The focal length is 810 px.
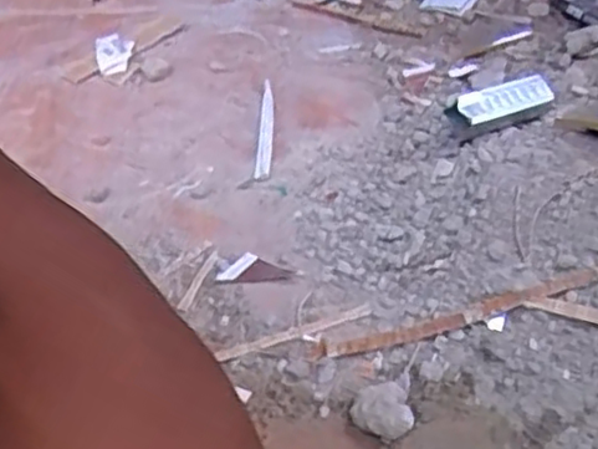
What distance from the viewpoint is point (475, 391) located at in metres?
0.519

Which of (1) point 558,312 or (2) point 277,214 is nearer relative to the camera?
(1) point 558,312

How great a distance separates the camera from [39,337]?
0.756 ft

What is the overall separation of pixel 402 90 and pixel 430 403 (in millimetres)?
347

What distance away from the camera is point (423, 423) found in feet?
1.652

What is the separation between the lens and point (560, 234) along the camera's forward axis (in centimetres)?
57.0

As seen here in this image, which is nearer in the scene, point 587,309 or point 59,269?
point 59,269

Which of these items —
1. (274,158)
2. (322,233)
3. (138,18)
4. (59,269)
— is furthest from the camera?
(138,18)

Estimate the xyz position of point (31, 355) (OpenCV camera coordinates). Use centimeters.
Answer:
(-7.2, 3.5, 22.9)

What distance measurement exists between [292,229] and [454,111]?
0.169 m

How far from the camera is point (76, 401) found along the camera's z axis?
0.742 ft

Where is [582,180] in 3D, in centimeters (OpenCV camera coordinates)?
(21.5, -3.3, 59.2)

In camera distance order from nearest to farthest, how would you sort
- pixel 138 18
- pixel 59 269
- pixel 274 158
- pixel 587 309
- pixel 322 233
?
pixel 59 269 < pixel 587 309 < pixel 322 233 < pixel 274 158 < pixel 138 18

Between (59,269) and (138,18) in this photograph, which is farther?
(138,18)

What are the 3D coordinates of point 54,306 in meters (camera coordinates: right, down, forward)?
(-0.067, 0.023, 0.232)

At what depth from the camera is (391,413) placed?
0.482m

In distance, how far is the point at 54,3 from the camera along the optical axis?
2.907 ft

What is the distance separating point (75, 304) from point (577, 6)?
700 mm

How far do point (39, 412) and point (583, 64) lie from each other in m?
0.648

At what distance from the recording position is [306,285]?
58.6 centimetres

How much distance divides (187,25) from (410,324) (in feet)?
1.427

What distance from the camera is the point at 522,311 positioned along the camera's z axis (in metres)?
0.539

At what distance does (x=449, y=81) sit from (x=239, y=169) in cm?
23.3
